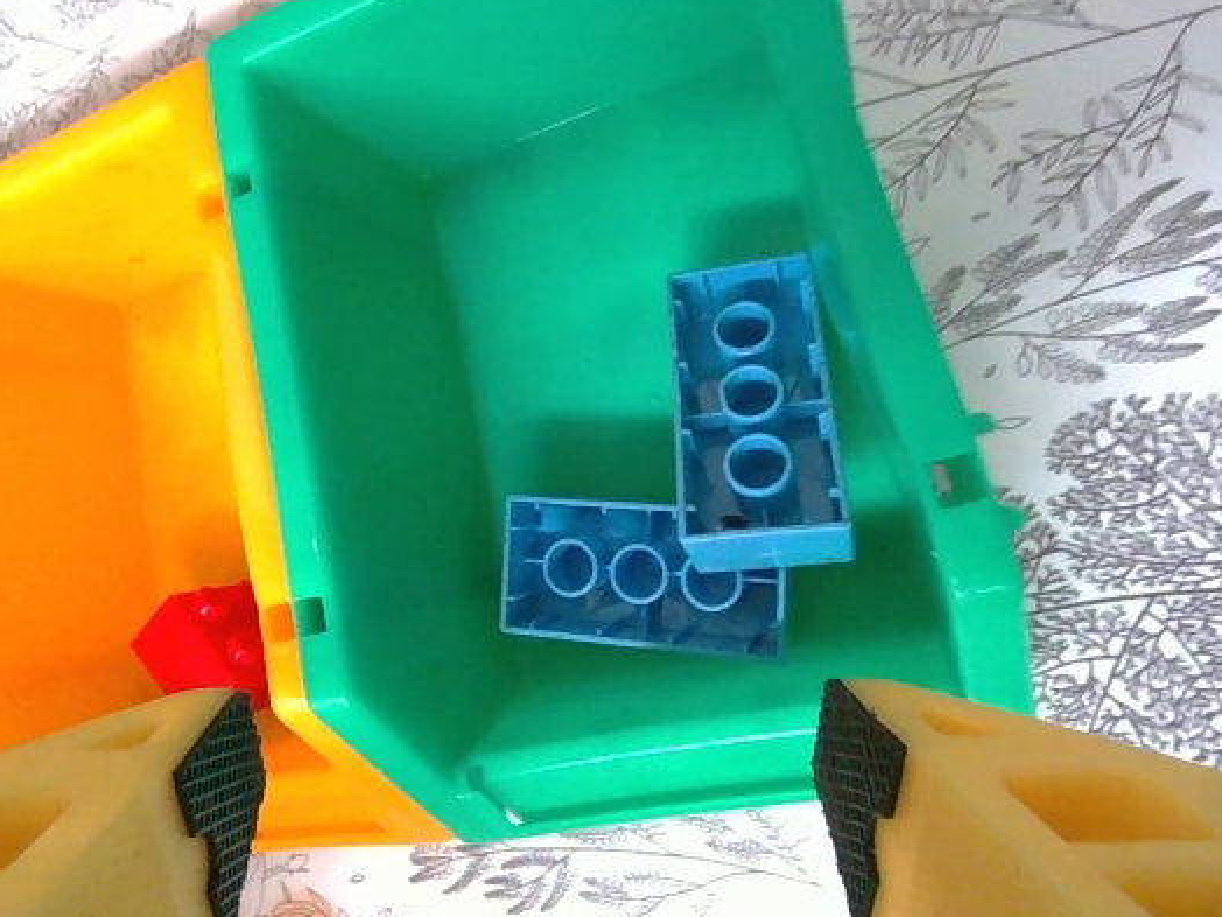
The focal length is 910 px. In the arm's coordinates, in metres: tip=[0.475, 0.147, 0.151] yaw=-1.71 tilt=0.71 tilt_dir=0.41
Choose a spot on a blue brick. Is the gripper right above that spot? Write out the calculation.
Blue brick: at (761, 495)
Spot straight below the gripper: (750, 614)
Gap right in the picture ~ 0.008 m
Gap up in the picture ~ 0.024 m
Picture right, in the arm's axes = (cos(yaw), sin(yaw)) = (cos(-1.71), sin(-1.71)) = (-0.139, -0.990)
Picture up, in the arm's axes = (-sin(yaw), cos(yaw)) = (0.990, -0.139)
Move = gap right * picture right + gap up * picture up = 0.008 * (-0.139, -0.990) + 0.024 * (0.990, -0.139) = (0.023, -0.011) m
Goal = tip + move = (0.475, 0.147) + (0.023, -0.011) = (0.498, 0.136) m
Distance to move = sqrt(0.023**2 + (-0.011)**2) = 0.025 m
Lined up (within 0.02 m)? 0.025 >= 0.02, so no
